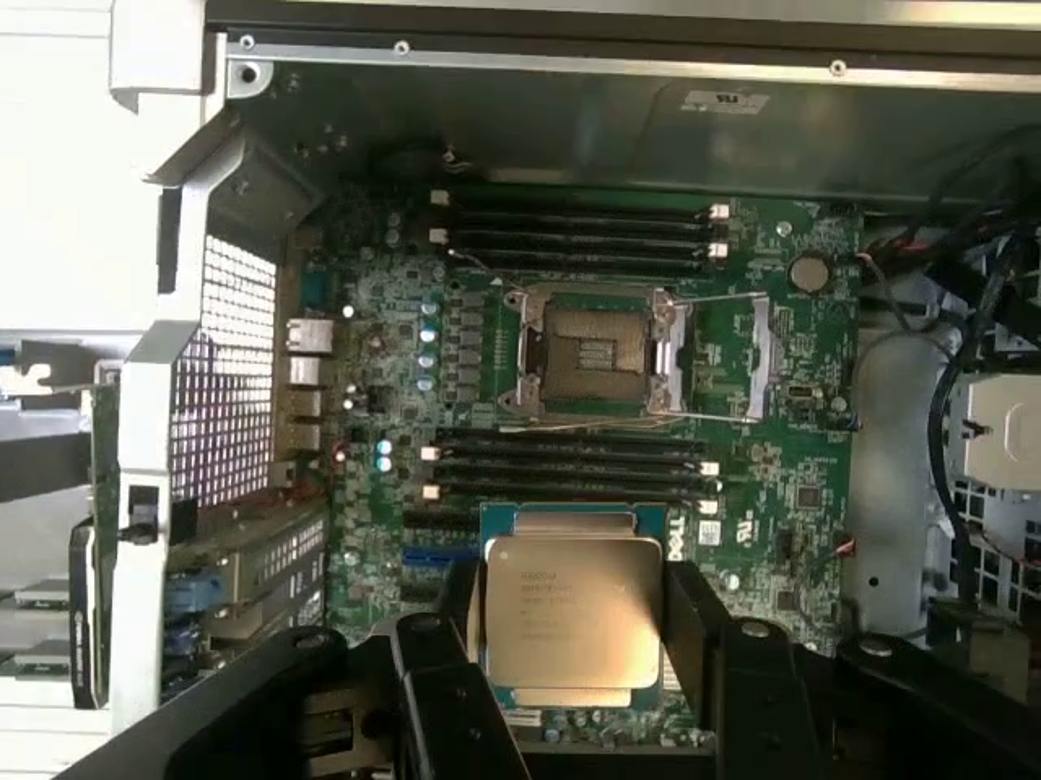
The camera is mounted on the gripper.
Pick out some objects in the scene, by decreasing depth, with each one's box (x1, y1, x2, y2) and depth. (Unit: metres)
1. black cable: [792, 540, 856, 632]; 0.353 m
2. green expansion card: [309, 185, 860, 746]; 0.352 m
3. green expansion card: [89, 362, 120, 704]; 0.302 m

